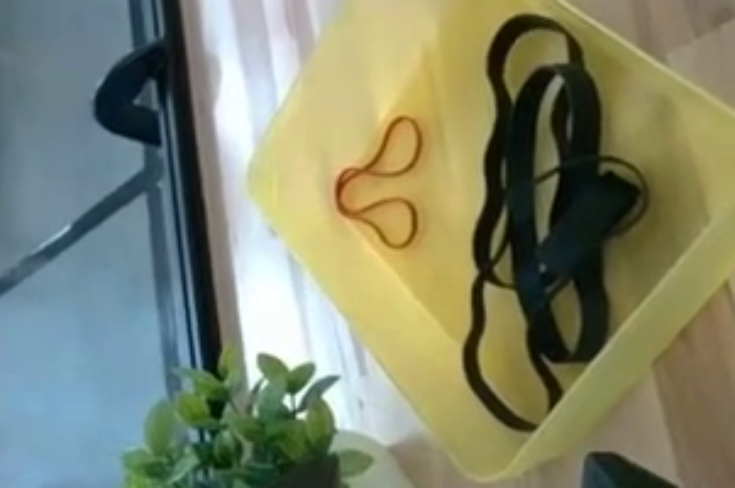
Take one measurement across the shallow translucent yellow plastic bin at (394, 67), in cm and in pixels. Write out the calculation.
Actual size ≈ 20.5 cm
Opposite edges: (384, 364), (605, 30)
Size in the image = √((605 − 384)² + (364 − 30)²) = 400 px
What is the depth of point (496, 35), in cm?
42.6
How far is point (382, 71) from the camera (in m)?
0.47
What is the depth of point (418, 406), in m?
0.40
